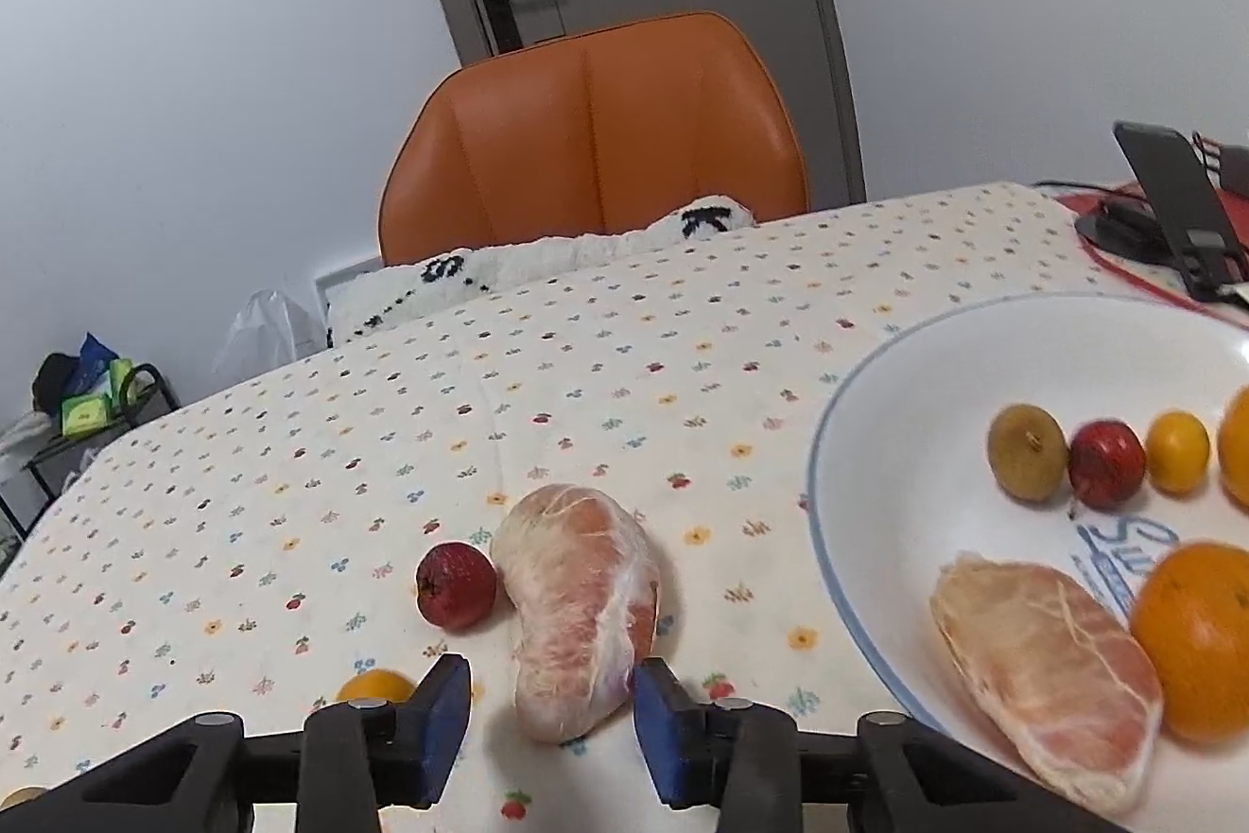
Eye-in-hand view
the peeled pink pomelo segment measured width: 3.6 centimeters
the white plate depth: 16.3 centimeters
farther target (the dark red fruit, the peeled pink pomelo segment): the dark red fruit
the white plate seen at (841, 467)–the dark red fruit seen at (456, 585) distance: 10.9 centimeters
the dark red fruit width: 2.6 centimeters
